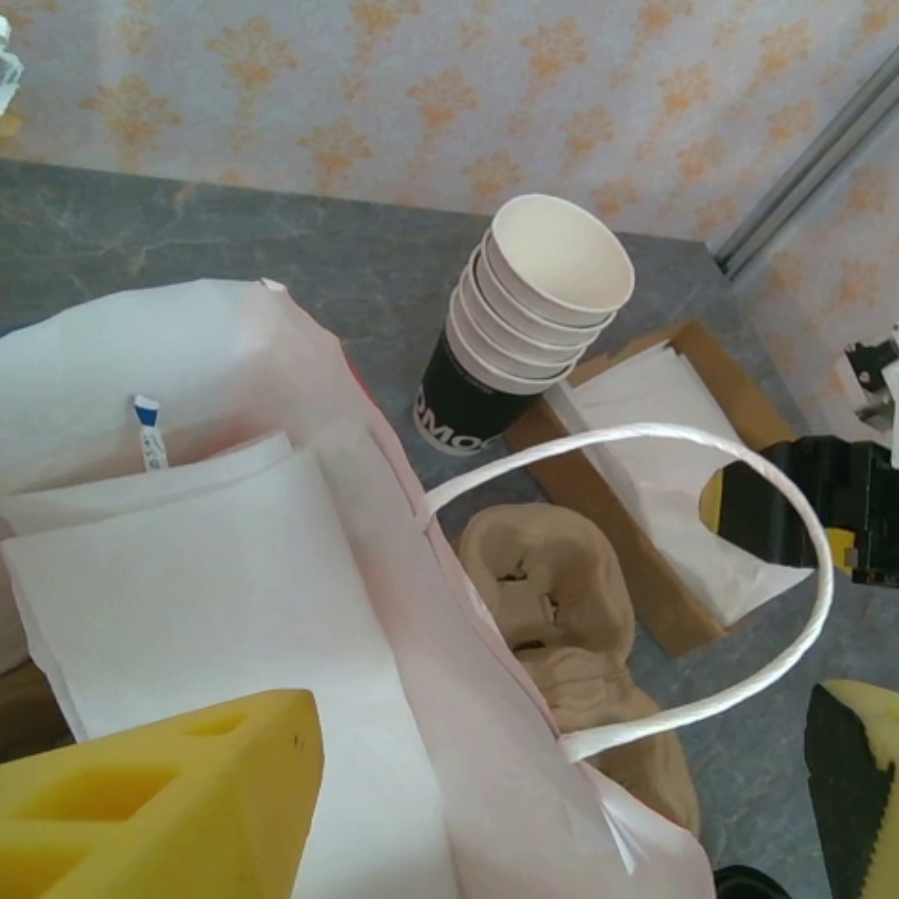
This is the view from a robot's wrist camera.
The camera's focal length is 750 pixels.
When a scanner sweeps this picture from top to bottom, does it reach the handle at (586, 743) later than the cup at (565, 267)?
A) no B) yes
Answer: B
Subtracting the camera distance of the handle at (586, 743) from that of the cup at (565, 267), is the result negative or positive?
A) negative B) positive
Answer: B
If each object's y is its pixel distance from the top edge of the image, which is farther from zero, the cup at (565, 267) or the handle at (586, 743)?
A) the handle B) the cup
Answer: A
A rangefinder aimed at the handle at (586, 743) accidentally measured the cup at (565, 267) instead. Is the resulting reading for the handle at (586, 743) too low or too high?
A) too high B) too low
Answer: A
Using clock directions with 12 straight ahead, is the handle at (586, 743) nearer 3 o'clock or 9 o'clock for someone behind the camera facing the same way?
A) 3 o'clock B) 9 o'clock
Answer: A
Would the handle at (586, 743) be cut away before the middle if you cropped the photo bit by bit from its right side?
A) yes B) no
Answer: A
